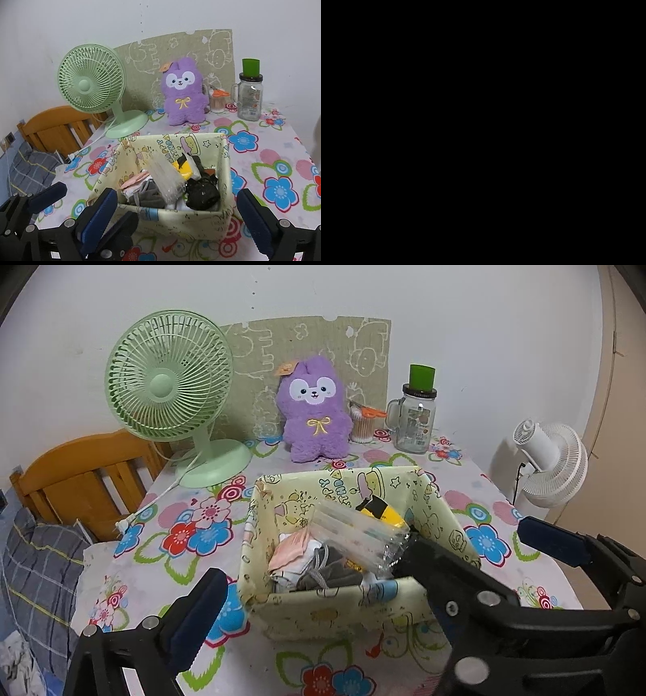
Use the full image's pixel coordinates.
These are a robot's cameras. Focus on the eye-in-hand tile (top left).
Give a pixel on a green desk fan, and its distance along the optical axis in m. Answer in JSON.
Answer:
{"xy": [94, 81], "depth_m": 0.381}

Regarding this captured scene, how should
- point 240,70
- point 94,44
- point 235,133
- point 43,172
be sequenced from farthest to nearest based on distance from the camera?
point 43,172 → point 240,70 → point 235,133 → point 94,44

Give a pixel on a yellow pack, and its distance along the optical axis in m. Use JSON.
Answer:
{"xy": [184, 169], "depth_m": 0.219}

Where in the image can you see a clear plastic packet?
(165,179)

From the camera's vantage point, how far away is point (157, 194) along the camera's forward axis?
0.231 meters

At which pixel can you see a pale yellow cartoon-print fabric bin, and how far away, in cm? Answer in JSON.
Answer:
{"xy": [190, 223], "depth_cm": 15.6}

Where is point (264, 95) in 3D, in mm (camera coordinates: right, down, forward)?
(395, -145, 498)

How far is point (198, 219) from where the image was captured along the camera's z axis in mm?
146

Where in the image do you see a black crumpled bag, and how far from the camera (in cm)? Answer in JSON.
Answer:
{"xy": [201, 191], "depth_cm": 20.4}

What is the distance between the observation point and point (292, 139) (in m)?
0.315

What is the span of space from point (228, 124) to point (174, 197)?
1.062 ft

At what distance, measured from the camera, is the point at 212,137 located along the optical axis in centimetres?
26.0

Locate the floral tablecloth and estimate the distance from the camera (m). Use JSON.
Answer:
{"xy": [267, 176], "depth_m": 0.257}

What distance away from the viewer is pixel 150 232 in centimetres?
20.4

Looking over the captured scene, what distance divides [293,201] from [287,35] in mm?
545

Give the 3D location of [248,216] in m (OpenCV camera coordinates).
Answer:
(0.057, 0.056, 0.080)

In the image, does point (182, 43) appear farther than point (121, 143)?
Yes

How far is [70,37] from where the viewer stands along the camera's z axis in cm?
52.4

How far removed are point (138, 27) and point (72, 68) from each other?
27.5 cm

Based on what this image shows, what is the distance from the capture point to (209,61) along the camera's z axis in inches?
19.45

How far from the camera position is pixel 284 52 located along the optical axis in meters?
0.384

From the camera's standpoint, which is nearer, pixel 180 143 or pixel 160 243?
pixel 160 243

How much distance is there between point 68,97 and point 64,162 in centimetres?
68.5
